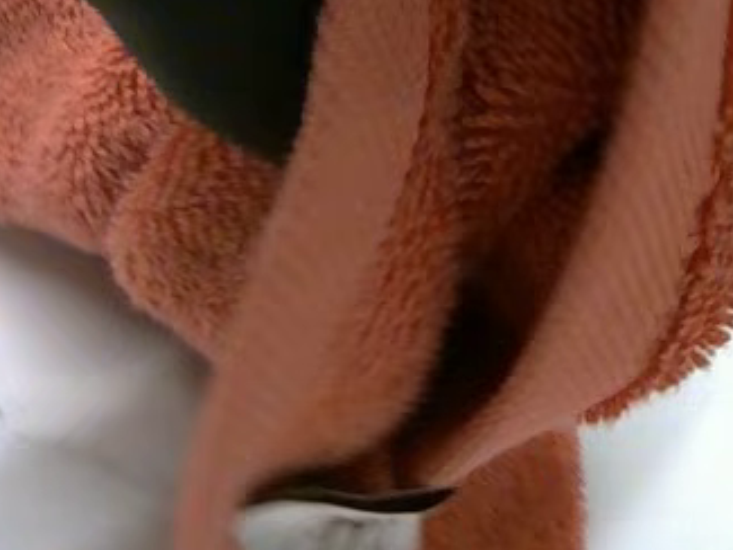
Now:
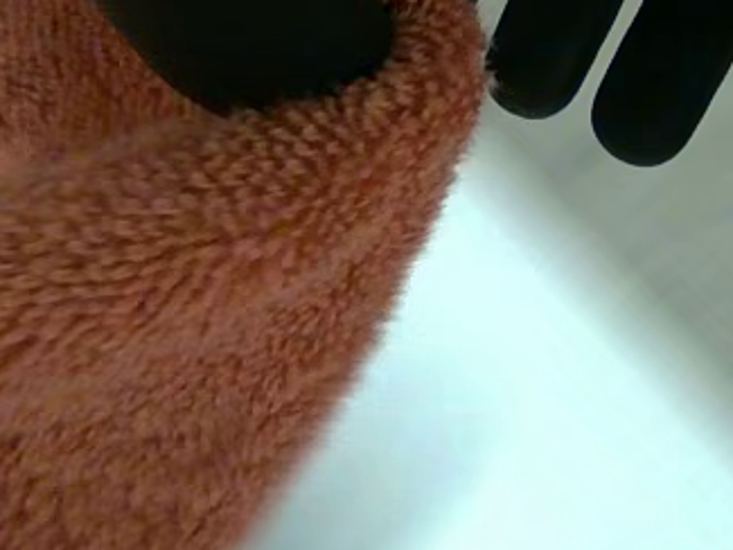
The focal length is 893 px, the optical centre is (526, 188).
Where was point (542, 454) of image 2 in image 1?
out of view
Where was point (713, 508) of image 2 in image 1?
out of view
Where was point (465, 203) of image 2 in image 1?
out of view
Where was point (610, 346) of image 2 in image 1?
out of view
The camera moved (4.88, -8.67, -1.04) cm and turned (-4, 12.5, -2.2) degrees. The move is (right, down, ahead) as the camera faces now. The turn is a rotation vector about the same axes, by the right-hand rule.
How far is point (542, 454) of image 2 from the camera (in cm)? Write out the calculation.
Same point in image 1: out of view, so can't triangulate
Estimated depth: about 43.8 cm
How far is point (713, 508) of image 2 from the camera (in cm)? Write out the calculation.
Same point in image 1: out of view, so can't triangulate
Estimated depth: about 52.4 cm
